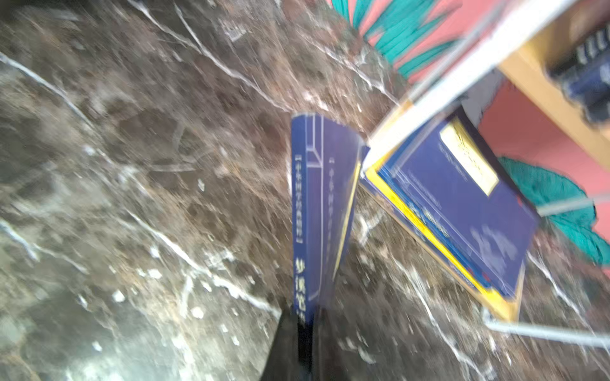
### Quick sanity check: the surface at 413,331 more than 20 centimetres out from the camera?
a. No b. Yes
b. Yes

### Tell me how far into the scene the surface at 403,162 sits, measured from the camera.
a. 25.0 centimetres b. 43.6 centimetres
a. 25.0 centimetres

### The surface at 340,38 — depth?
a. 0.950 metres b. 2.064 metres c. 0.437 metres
c. 0.437 metres

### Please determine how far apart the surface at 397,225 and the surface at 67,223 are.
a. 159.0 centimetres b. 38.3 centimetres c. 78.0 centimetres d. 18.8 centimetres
b. 38.3 centimetres

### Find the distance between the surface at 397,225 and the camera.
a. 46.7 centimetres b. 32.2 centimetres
b. 32.2 centimetres

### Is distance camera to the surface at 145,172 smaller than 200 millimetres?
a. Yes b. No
b. No

